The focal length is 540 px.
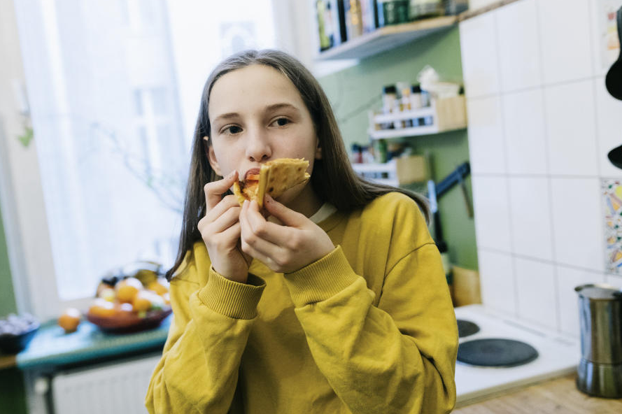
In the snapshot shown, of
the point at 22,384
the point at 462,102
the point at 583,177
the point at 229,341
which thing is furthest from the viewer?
the point at 22,384

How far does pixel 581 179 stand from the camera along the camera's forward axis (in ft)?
4.57

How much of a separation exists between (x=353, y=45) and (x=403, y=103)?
0.28 m

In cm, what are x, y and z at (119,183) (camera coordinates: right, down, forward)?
(-85, -10, 241)

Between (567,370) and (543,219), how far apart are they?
425mm

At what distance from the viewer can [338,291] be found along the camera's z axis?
768 mm

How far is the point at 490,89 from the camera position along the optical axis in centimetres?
167

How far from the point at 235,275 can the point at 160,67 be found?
1.91 m

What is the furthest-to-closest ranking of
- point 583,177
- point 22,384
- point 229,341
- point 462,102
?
1. point 22,384
2. point 462,102
3. point 583,177
4. point 229,341

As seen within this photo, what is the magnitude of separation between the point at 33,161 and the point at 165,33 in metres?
0.82

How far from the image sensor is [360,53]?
2136 mm

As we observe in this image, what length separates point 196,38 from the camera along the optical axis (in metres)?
2.51

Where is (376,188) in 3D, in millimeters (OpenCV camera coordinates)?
(125, -36, 1042)

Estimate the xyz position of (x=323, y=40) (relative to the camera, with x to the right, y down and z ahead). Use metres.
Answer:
(0.05, -0.68, 2.24)

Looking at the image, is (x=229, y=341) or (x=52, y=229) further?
(x=52, y=229)

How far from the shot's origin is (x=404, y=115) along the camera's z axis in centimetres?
188

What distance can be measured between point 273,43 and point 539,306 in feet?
5.72

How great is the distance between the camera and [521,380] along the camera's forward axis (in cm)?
126

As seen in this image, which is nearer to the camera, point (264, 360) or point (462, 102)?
point (264, 360)

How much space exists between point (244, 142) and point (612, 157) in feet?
2.75

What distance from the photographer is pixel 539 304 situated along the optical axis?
1.59 meters

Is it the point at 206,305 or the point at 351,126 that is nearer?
the point at 206,305

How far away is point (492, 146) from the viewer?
5.56ft
